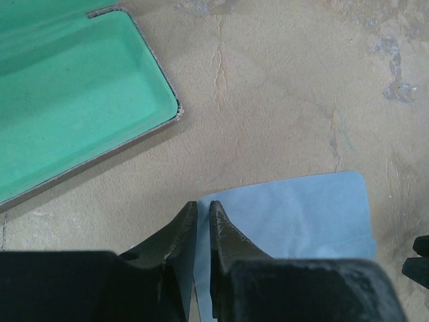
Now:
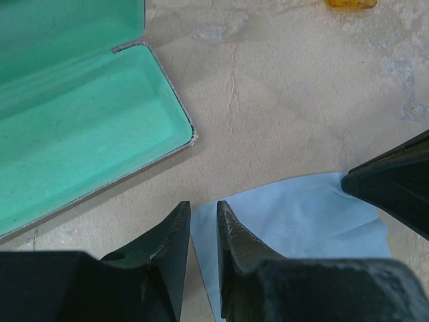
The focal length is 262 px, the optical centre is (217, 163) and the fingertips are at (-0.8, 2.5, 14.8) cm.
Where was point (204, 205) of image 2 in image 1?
[191, 184]
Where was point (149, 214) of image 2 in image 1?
[132, 195]
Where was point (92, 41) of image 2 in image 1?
[64, 2]
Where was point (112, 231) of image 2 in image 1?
[92, 214]
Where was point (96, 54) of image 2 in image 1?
[68, 18]
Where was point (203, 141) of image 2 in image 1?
[189, 118]
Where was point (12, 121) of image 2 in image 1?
out of view
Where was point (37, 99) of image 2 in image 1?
[0, 68]
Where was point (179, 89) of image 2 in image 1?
[163, 61]
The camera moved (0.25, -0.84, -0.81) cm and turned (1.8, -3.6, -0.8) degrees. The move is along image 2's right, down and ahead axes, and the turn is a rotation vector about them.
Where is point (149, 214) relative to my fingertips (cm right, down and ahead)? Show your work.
Match in image 1: (132, 195)
Lens distortion: small
Corrected for the turn = (132, 195) rotated by (-1.8, 3.6, 0.8) degrees = (149, 202)
Parallax in y = 202 - 214 = -12 px
Pixels from centre = 202 - 163 = 39 px
Depth = (focal length * move down - pixels from centre * move ahead) / parallax = (262 * (-0.84) - 39 * (-0.81)) / (-12) = (-220.08 - (-31.59)) / (-12) = -188.49 / (-12) = 15.7 cm
Right of the camera = (x - centre x) * depth / focal length = (149 - 217) * 15.7 / 262 = -4.1 cm
Down from the camera = (y - centre y) * depth / focal length = (214 - 163) * 15.7 / 262 = 3.1 cm
From the fingertips = (right, down, depth) - fingertips = (-4.1, 3.1, 15.7) - (-0.8, 2.5, 14.8) = (-3.3, 0.6, 0.9) cm
Is that point where the fingertips would close? maybe
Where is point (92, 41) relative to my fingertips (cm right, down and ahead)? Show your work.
Match in image 1: (64, 2)
Lens distortion: small
Corrected for the turn = (64, 2) rotated by (-1.8, 3.6, 0.8) degrees = (90, 16)
Parallax in y = 16 - 41 = -25 px
Pixels from centre = 16 - 163 = -147 px
Depth = (focal length * move down - pixels from centre * move ahead) / parallax = (262 * (-0.84) - (-147) * (-0.81)) / (-25) = (-220.08 - 119.07) / (-25) = -339.15 / (-25) = 13.6 cm
Right of the camera = (x - centre x) * depth / focal length = (92 - 217) * 13.6 / 262 = -6.5 cm
Down from the camera = (y - centre y) * depth / focal length = (41 - 163) * 13.6 / 262 = -6.3 cm
From the fingertips = (right, down, depth) - fingertips = (-6.5, -6.3, 13.6) - (-0.8, 2.5, 14.8) = (-5.7, -8.8, -1.2) cm
Is that point where the fingertips would close? no
